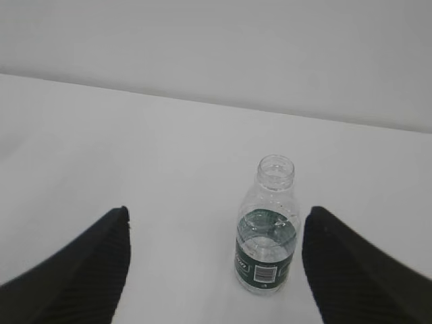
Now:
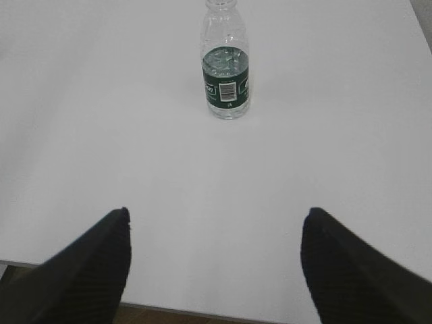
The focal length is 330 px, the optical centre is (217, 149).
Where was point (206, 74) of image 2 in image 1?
[240, 249]
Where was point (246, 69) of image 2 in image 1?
[291, 254]
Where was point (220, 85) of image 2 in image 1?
[256, 267]
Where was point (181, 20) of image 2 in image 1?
[217, 140]
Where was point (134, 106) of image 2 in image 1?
[146, 251]
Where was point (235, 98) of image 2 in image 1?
[272, 281]
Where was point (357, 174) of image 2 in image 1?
out of view
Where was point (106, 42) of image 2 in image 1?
[131, 154]
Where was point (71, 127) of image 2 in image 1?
hidden
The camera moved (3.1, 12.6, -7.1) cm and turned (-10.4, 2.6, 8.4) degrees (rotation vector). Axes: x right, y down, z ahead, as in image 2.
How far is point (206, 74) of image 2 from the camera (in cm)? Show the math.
In image 1: (240, 249)
Lens distortion: small
With the camera's turn undone = (240, 249) rotated by (10.4, -2.6, -8.4) degrees = (234, 183)
Disparity in y = 183 - 74 = 109 px
Pixels from centre = 183 - 149 = 34 px
Depth = (focal length · move down - pixels from centre · move ahead) / disparity = (330 · 12.6 - 34 · (-7.1)) / 109 = (4158 - (-241.4)) / 109 = 4399.4 / 109 = 40.4 cm
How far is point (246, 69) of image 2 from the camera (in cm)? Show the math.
In image 1: (291, 254)
Lens distortion: small
With the camera's turn undone = (291, 254) rotated by (10.4, -2.6, -8.4) degrees = (283, 180)
Disparity in y = 180 - 69 = 111 px
Pixels from centre = 180 - 149 = 31 px
Depth = (focal length · move down - pixels from centre · move ahead) / disparity = (330 · 12.6 - 31 · (-7.1)) / 111 = (4158 - (-220.1)) / 111 = 4378.1 / 111 = 39.4 cm
